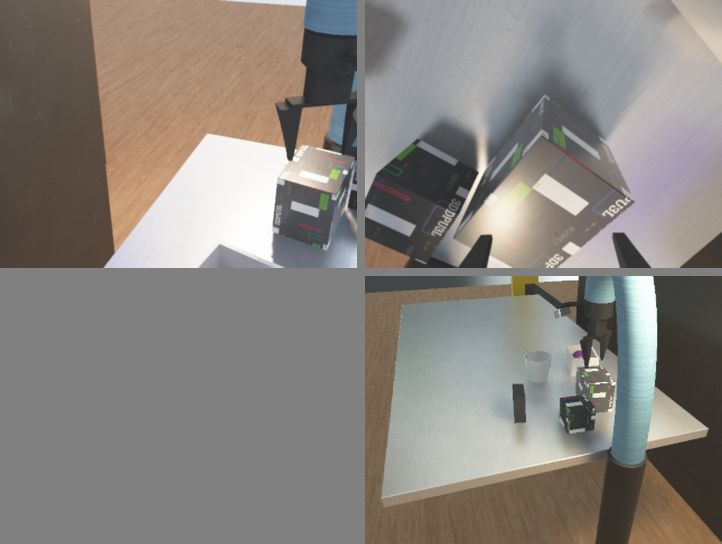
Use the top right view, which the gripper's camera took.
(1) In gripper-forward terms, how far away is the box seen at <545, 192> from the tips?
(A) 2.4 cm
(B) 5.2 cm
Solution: A
